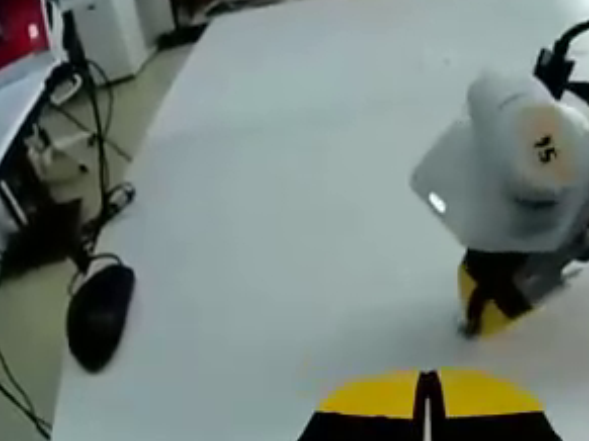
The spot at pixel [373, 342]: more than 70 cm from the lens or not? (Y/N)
N.
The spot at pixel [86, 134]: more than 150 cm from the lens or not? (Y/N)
Y.
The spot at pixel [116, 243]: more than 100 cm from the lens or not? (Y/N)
N.
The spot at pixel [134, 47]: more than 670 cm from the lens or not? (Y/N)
N.
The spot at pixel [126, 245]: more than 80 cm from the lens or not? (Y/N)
N.
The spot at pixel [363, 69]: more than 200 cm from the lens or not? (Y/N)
N.
